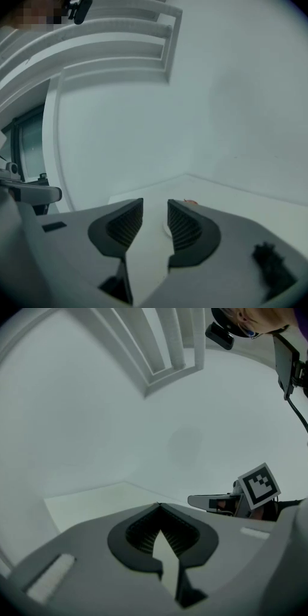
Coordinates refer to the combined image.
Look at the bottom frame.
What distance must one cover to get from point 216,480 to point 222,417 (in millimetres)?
490

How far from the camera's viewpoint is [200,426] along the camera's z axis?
0.608 metres

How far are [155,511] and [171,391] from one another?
0.932 metres

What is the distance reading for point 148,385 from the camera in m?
0.774

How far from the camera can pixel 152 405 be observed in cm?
75.1

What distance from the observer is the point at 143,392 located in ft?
2.429

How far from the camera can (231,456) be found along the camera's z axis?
522 millimetres

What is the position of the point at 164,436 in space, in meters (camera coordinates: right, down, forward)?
(0.082, -0.204, 0.703)

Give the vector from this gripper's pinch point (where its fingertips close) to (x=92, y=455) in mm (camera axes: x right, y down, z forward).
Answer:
(-365, -91, 361)

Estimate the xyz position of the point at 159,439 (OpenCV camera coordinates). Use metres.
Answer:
(0.045, -0.182, 0.716)

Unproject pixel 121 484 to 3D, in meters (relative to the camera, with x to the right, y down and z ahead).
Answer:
(-0.272, 0.186, 0.726)

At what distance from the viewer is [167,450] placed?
69.2 centimetres

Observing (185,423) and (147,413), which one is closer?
(185,423)

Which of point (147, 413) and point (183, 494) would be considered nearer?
point (183, 494)

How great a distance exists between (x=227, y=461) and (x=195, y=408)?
1.596 feet

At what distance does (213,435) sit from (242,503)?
609 mm

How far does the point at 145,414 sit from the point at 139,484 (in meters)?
0.625

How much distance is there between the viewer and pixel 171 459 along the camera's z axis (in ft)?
2.227

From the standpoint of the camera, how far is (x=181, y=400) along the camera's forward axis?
662 mm

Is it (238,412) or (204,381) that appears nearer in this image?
(238,412)

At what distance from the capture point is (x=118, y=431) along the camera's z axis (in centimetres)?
61.4

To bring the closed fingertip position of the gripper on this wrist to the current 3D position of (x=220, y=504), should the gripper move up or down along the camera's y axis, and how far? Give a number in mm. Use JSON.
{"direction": "down", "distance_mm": 34}

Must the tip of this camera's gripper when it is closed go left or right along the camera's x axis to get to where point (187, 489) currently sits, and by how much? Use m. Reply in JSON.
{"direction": "right", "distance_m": 0.227}

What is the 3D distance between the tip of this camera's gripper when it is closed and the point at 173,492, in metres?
0.599

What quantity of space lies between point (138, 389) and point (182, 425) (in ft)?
1.628
